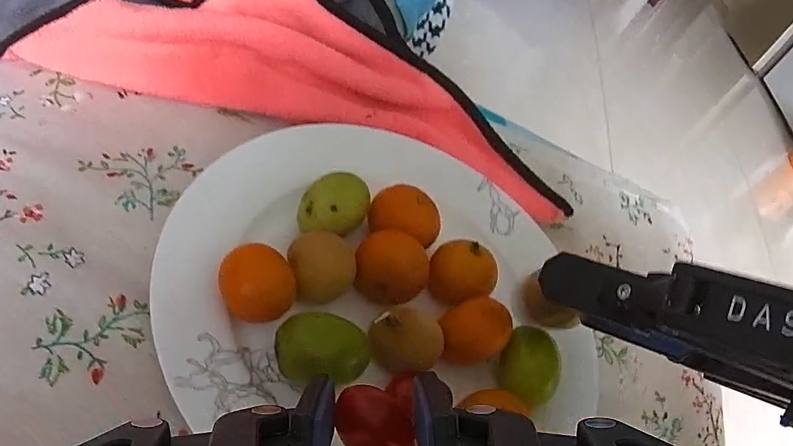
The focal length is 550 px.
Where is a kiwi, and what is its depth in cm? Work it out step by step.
Location: (322, 261)
Opposite edges: (314, 230), (331, 300)
Span in pixels = √((331 - 314)² + (300 - 230)²) = 72 px
True span ≈ 2.8 cm
Depth = focal length · true span / span in pixels = 550 · 2.8 / 72 = 21.4 cm
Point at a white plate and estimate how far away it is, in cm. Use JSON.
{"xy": [216, 358], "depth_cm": 18.6}
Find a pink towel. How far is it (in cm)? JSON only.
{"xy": [261, 42], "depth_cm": 26.5}
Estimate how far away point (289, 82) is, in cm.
27.6
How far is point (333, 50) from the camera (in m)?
0.282
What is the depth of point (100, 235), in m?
0.204
